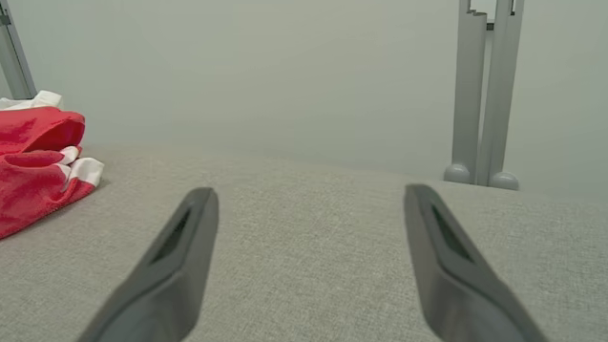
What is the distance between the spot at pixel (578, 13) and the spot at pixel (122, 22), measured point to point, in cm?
76.4

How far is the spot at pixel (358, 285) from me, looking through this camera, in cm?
30.7

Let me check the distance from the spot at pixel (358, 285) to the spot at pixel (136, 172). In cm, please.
30.5

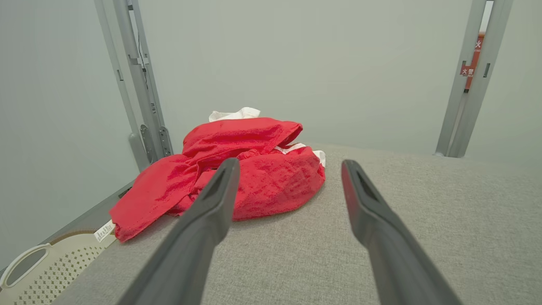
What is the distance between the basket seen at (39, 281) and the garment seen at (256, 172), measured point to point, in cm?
61.3

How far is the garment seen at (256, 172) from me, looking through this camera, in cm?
30.2

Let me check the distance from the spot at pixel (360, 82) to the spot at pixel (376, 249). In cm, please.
71.5

